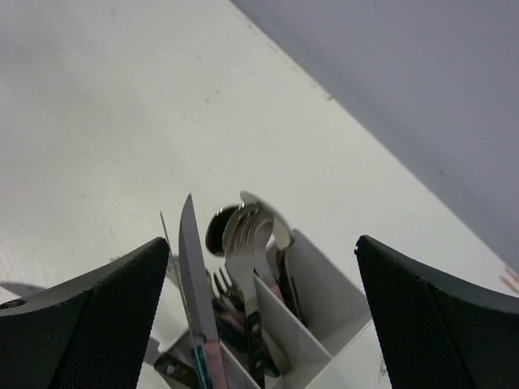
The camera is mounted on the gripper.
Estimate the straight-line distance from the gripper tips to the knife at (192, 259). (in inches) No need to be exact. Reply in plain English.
The separation between the fingertips and the knife at (192, 259) measures 2 inches.
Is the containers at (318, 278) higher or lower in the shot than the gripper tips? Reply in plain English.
In the shot, the containers at (318, 278) appears lower than the gripper tips.
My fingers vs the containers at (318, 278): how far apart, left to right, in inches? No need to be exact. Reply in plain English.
The left/right gap between the gripper fingers and the containers at (318, 278) measures 2 inches right.
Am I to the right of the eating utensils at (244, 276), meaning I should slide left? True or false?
True.
